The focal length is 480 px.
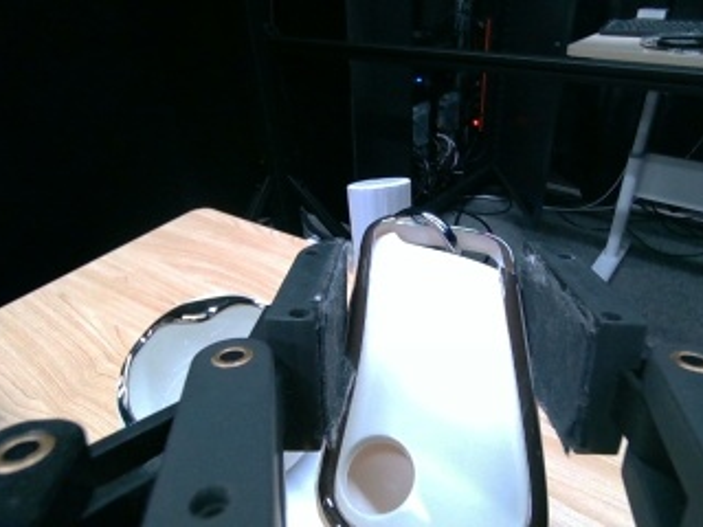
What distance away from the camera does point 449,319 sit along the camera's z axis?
0.284 ft

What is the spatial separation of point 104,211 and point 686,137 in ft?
5.812

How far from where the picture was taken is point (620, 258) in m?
1.563

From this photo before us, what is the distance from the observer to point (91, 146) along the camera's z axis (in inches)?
44.03

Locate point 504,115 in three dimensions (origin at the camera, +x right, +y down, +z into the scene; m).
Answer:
(0.604, -0.585, 1.834)

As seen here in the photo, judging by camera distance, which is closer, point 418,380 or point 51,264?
point 418,380

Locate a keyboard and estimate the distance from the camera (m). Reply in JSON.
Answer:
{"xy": [675, 27], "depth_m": 1.054}

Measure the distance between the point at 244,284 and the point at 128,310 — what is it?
128 millimetres

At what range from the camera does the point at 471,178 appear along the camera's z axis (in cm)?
195.3

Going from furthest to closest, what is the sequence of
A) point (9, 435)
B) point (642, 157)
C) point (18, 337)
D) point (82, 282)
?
1. point (642, 157)
2. point (82, 282)
3. point (18, 337)
4. point (9, 435)

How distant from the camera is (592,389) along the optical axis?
0.069 metres

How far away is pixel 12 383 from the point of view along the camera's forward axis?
0.478 metres

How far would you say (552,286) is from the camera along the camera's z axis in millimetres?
81

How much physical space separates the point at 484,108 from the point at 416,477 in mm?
2043

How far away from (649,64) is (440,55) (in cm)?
43.6

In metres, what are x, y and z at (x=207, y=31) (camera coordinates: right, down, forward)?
(-0.366, -0.597, 1.259)

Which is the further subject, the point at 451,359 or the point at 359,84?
the point at 359,84

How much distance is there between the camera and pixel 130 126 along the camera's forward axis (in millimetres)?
1176

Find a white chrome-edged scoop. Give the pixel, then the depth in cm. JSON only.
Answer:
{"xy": [440, 363], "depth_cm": 8.1}
